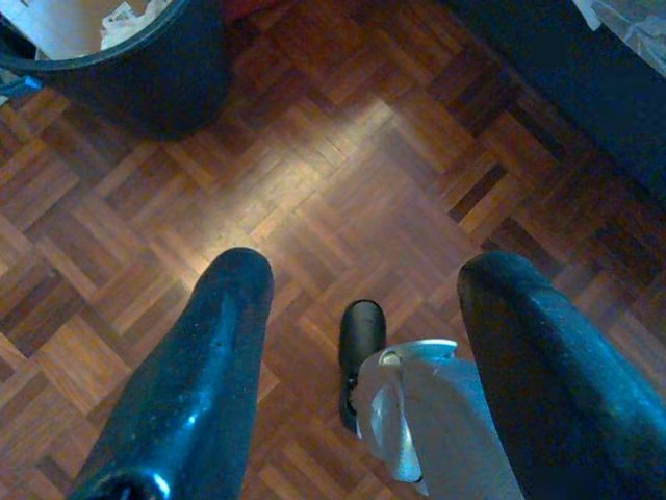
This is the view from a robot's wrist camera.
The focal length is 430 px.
Input: From the camera, how far is the spot at pixel column 223, row 86? Report lengths in mm. Roughly is fine. Tell me briefly.
Output: Looks like 633 mm.
Input: From the camera, how far is the black bin @ column 134, row 64? Report lengths in mm. Roughly is fine. Tell me briefly.
Output: Looks like 406 mm.
Input: From the camera, how far is the spot at pixel column 607, row 190? Report lengths in mm. Roughly is fine. Tell me briefly.
Output: Looks like 687 mm.
